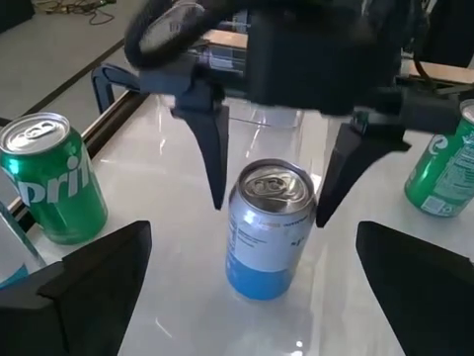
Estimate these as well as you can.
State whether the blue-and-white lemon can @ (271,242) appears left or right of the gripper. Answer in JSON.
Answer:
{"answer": "right"}
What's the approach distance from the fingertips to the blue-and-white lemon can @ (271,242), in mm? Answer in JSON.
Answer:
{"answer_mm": 96}
